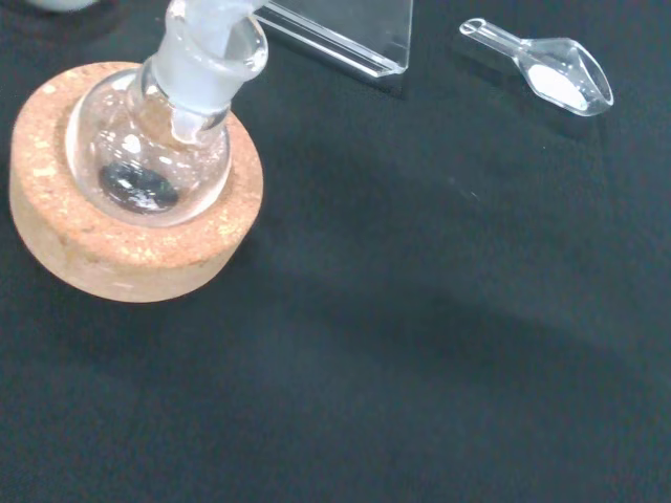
the point at x=411, y=188 depth from viewpoint:
0.301 meters
the flask at pixel x=152, y=147 depth estimate:
0.190 meters
the point at x=471, y=418 distance from lens:
0.257 meters
